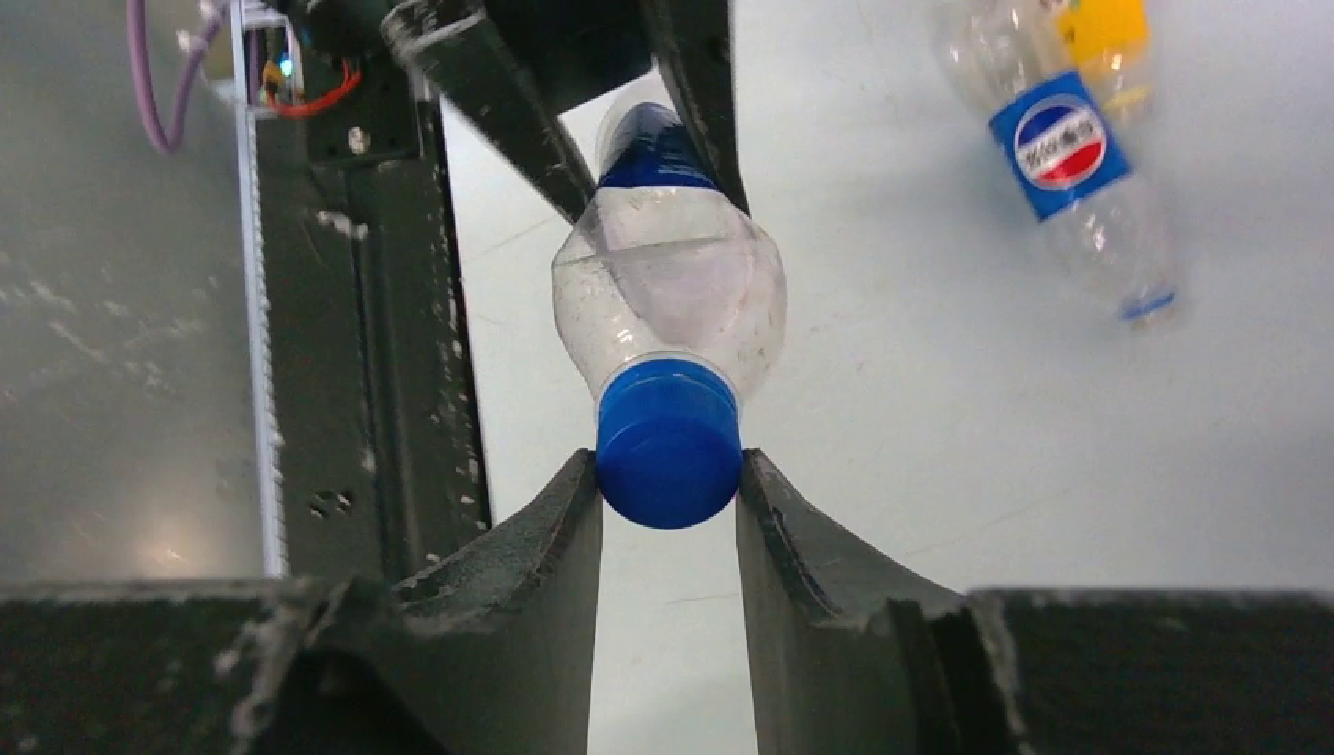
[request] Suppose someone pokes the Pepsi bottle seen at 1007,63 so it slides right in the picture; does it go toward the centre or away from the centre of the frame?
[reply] Away from the centre
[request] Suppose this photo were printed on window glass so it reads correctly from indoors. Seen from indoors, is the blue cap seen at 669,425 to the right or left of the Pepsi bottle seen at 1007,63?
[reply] Left
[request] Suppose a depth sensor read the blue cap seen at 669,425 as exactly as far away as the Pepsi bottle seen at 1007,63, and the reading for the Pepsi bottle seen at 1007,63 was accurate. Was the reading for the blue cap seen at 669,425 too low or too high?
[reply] Too high
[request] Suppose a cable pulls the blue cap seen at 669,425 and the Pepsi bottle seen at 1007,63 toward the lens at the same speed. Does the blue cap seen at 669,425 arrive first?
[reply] Yes
